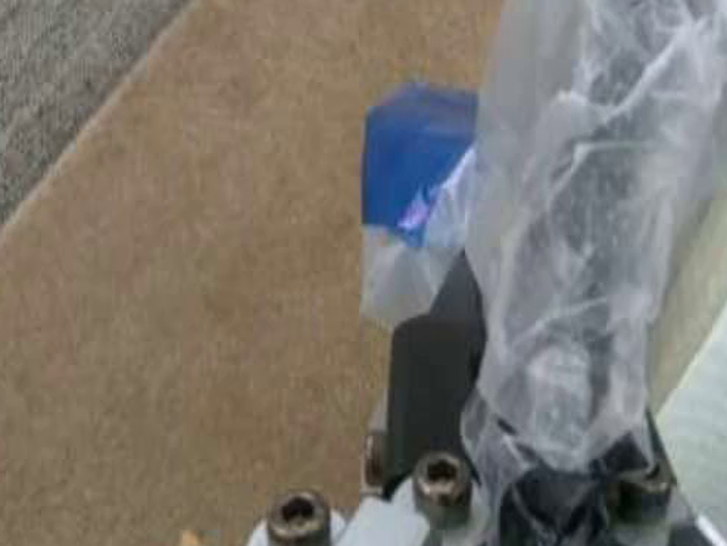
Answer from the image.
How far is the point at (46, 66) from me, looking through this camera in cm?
Looking through the camera, the point at (46, 66) is about 56.1cm away.
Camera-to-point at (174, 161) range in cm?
Looking through the camera, the point at (174, 161) is about 54.3cm away.
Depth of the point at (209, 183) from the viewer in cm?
The camera sees the point at (209, 183) at a depth of 54.0cm.
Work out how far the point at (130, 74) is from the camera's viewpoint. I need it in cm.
In this image, the depth of the point at (130, 74) is roughly 56.9cm.
